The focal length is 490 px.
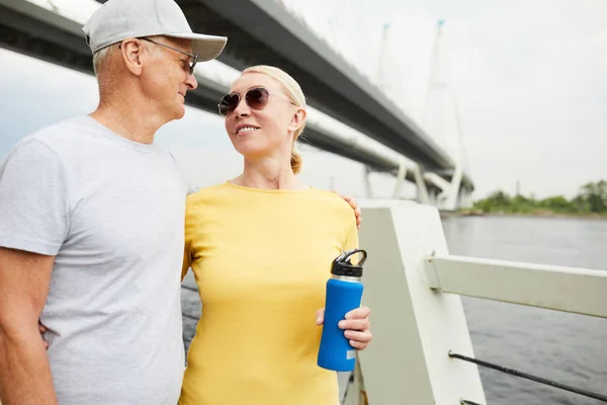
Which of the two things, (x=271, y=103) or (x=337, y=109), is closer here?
(x=271, y=103)

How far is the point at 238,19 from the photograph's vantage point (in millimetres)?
9352

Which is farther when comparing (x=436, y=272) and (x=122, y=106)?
(x=436, y=272)

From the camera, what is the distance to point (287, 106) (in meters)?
1.19

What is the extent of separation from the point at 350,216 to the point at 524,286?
442 mm

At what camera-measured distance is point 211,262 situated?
1.05m

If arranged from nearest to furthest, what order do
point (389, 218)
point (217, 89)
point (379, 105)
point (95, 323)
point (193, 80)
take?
point (95, 323), point (193, 80), point (389, 218), point (217, 89), point (379, 105)

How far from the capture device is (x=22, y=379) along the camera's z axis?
2.55ft

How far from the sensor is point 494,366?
1276mm

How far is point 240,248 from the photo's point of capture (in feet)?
3.50

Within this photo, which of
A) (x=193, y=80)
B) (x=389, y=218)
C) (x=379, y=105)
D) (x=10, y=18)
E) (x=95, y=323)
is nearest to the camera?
(x=95, y=323)

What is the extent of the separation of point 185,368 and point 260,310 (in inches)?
9.5

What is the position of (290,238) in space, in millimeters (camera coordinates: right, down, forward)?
(-28, 79, 1084)

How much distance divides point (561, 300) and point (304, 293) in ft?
1.93

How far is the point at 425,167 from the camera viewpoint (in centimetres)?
3325

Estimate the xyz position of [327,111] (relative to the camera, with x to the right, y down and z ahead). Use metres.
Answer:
(0.83, -3.15, 17.20)

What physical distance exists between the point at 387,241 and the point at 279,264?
0.40m

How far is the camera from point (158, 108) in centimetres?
101

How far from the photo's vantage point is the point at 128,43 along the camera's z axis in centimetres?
96

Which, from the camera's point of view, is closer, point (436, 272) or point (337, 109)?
point (436, 272)

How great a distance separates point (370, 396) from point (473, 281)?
47 centimetres

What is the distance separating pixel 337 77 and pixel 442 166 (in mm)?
21189

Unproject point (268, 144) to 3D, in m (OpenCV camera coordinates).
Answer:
(-0.08, -0.14, 1.16)
